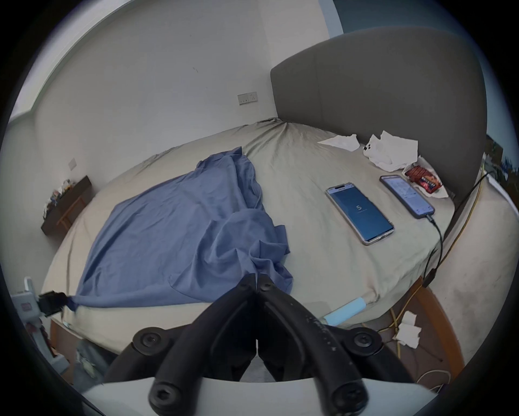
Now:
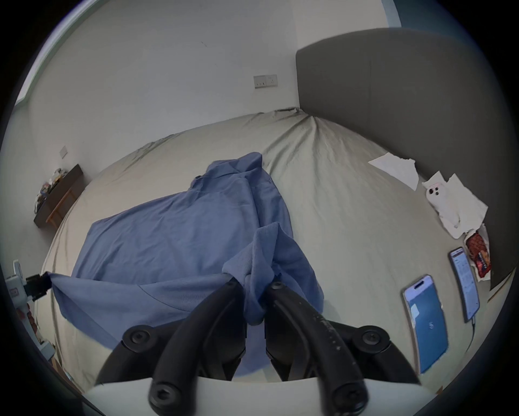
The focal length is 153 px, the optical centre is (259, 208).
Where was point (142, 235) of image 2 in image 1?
[163, 196]
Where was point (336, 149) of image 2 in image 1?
[295, 139]
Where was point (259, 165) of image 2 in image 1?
[240, 152]
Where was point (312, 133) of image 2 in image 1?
[281, 132]
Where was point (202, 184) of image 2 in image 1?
[204, 164]
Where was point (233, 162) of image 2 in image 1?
[224, 153]
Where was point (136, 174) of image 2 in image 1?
[148, 174]
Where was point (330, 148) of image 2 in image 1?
[291, 139]
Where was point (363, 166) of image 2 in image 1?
[312, 145]
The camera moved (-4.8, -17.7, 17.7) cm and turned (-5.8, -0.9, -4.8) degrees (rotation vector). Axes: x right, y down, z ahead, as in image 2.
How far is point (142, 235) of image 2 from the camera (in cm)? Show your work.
In image 1: (163, 196)
Lens distortion: too large to triangulate
Depth ≈ 28.3 cm
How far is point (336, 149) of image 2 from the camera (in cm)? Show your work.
In image 1: (295, 139)
Lens distortion: too large to triangulate
Depth ≈ 44.4 cm
